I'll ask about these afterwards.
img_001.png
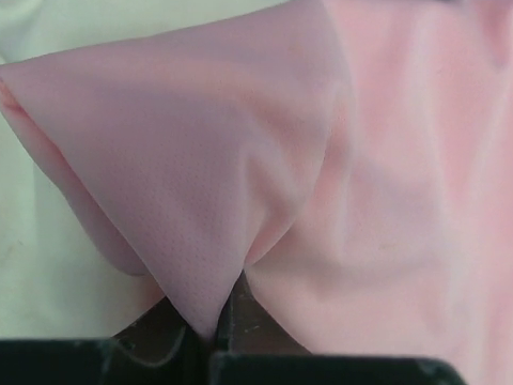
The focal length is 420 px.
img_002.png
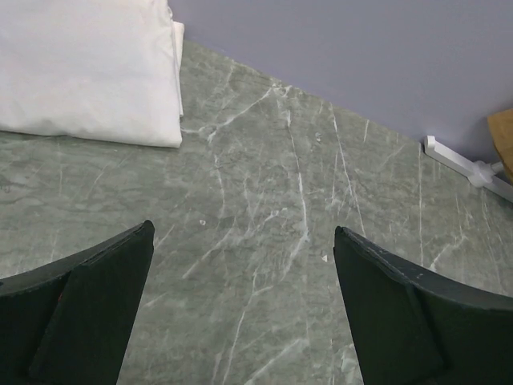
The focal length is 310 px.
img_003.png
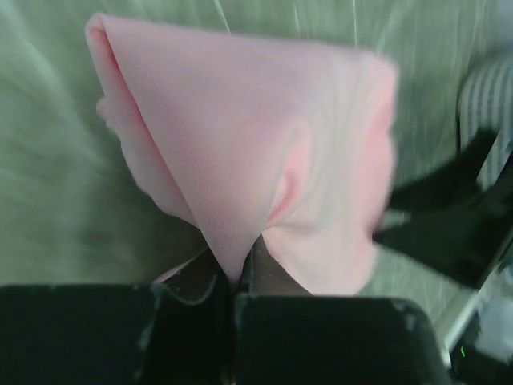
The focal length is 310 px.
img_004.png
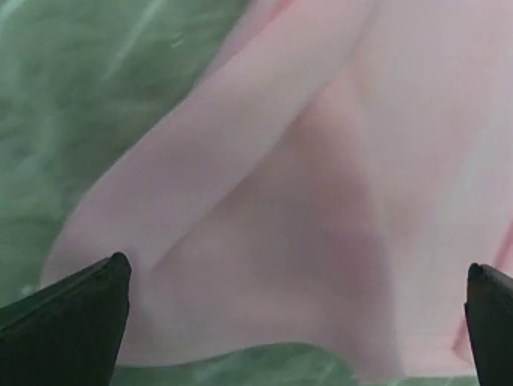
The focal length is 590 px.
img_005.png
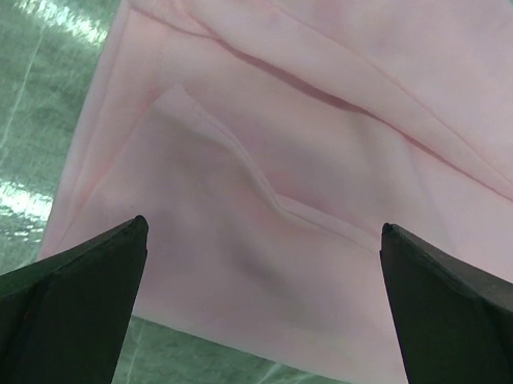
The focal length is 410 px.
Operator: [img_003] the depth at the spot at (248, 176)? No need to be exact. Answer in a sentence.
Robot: The depth at the spot at (248, 176) is 14 cm.
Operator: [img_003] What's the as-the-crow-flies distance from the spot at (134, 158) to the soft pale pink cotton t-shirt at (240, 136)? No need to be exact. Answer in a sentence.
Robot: In the real scene, the spot at (134, 158) and the soft pale pink cotton t-shirt at (240, 136) are separated by 5 cm, point to point.
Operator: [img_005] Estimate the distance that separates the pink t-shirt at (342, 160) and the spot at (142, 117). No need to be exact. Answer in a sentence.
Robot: Going straight from the pink t-shirt at (342, 160) to the spot at (142, 117) covers 10 cm.
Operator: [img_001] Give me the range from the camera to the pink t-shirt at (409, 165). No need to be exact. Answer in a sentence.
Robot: Looking through the camera, the pink t-shirt at (409, 165) is about 19 cm away.
